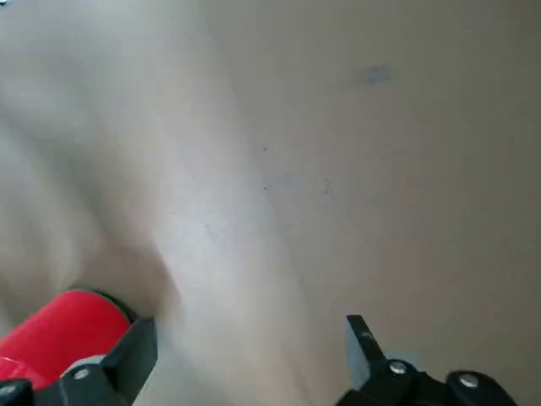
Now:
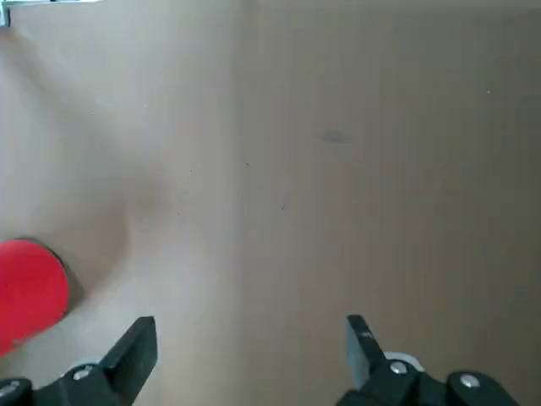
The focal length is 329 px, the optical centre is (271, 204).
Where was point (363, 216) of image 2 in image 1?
[443, 176]
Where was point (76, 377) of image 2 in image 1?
on the gripper
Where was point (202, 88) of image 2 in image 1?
[176, 68]
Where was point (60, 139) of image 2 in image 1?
[59, 180]
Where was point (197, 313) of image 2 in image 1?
[262, 327]
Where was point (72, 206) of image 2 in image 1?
[100, 246]
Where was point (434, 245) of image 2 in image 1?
out of view
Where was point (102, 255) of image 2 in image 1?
[148, 287]
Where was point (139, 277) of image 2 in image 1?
[191, 301]
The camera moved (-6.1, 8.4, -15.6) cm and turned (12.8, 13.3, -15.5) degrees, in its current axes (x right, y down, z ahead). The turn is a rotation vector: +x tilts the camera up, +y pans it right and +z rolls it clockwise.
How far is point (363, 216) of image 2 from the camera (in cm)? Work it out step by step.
In image 1: (443, 176)
Lens distortion: small
Corrected for the turn = (443, 176) rotated by (-12.8, -13.3, 15.5) degrees = (349, 283)
Shift in y = 283 - 216 = 67 px
Pixels from centre = 283 - 204 = 79 px
Depth = (focal length · move down - pixels from centre · move ahead) / shift = (329 · 8.4 - 79 · (-15.6)) / 67 = (2763.6 - (-1232.4)) / 67 = 3996 / 67 = 59.6 cm
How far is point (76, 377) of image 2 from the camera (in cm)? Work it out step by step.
In image 1: it moves with the camera, so can't triangulate
Depth ≈ 9.5 cm
